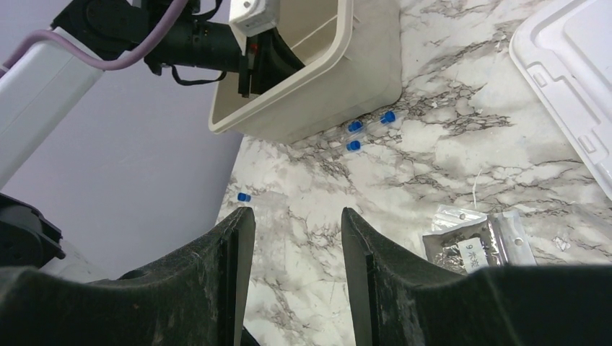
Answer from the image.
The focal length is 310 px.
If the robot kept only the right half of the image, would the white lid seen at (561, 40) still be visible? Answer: Yes
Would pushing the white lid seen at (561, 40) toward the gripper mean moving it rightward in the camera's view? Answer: No
